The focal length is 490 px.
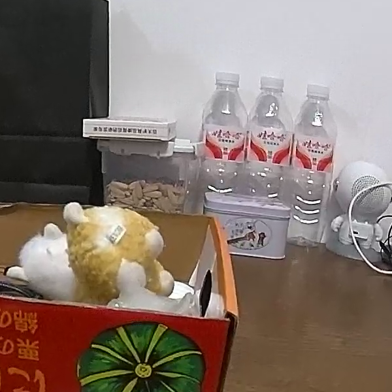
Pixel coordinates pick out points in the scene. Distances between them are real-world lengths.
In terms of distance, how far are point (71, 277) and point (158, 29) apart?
462 mm

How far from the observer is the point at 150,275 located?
0.288 metres

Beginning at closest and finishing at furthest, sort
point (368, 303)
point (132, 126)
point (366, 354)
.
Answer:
point (366, 354) < point (368, 303) < point (132, 126)

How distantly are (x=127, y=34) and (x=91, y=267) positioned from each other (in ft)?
1.611

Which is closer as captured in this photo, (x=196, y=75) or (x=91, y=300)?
(x=91, y=300)

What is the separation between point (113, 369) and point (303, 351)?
182mm

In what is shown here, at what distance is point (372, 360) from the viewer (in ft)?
1.111

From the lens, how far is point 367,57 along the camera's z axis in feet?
2.210

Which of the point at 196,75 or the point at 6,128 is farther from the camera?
the point at 196,75

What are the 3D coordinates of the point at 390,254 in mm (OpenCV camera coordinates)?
(278, 67, 650)

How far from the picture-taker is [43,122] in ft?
1.913

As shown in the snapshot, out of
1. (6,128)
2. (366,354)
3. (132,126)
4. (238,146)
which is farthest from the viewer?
(238,146)

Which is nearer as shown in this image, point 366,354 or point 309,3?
point 366,354

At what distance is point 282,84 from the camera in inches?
25.76

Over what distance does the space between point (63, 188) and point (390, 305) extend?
1.325 feet

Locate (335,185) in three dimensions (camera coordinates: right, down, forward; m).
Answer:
(0.197, -0.022, 0.666)

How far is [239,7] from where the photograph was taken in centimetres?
66.8

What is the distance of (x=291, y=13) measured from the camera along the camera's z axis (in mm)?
668

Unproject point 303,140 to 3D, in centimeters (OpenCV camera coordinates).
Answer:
(14.6, -7.9, 64.9)

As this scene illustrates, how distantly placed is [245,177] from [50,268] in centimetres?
37.3

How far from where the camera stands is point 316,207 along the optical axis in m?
0.666

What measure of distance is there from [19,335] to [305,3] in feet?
2.066

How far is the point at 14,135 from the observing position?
588 millimetres
